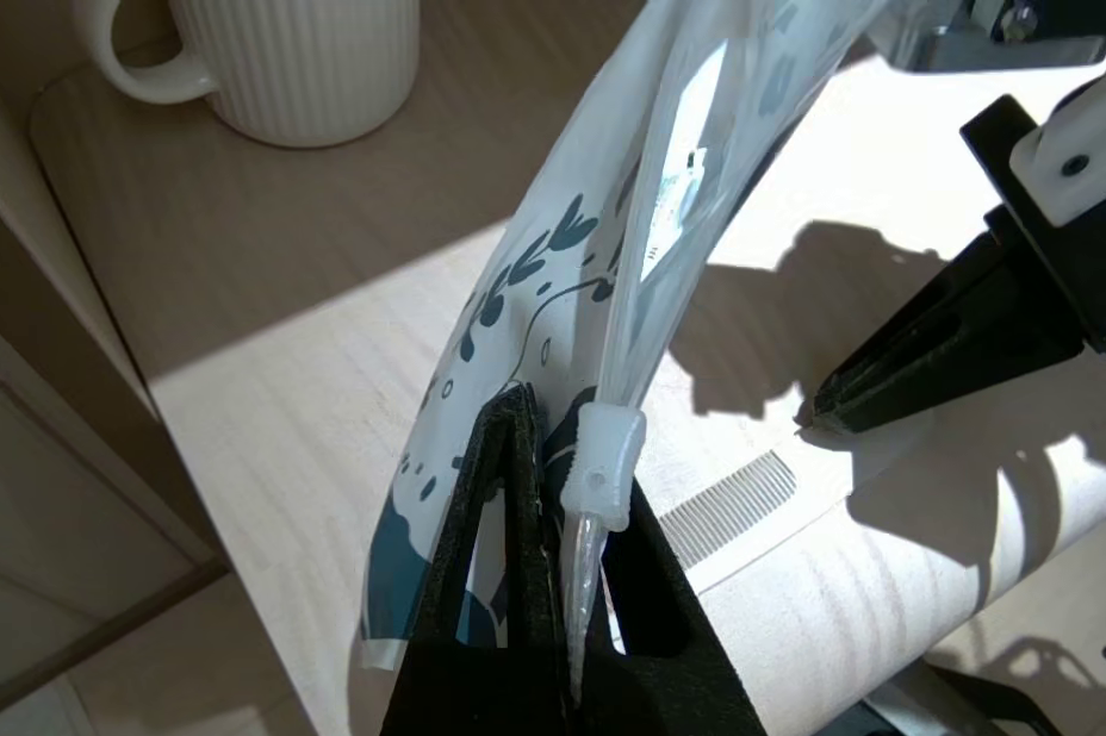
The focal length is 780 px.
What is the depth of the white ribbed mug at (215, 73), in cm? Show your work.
Actual size ≈ 11.3 cm
Endpoints: (104, 73), (415, 73)
Size in the image = 415 - 104 = 311 px
Distance from the camera = focal length * actual size / size in the image = 780 * 11.3 / 311 = 28.3 cm
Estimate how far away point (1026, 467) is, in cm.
27.3
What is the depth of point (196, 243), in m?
0.287
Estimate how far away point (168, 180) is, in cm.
29.7
